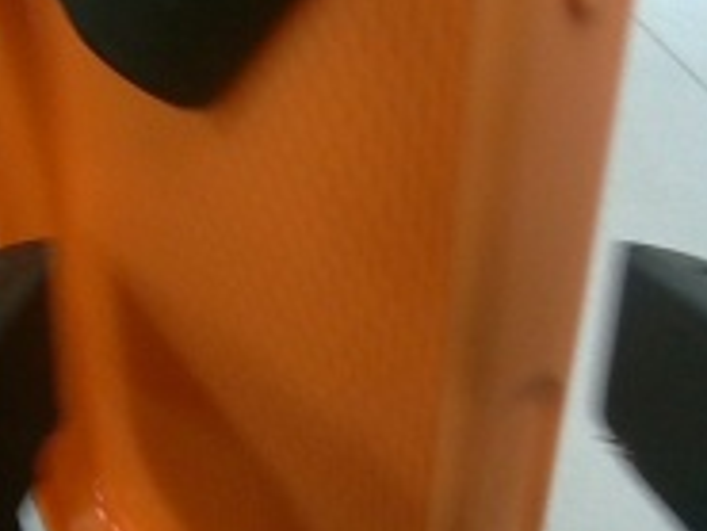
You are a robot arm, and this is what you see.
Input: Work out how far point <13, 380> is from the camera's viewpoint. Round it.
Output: 8 centimeters.
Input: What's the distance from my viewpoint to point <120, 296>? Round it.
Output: 9 centimeters.
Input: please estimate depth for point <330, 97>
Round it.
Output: 6 centimeters.
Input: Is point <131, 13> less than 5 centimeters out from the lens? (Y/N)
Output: N.
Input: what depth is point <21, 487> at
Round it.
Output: 8 centimeters.
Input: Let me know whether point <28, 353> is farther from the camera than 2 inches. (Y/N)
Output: Y.
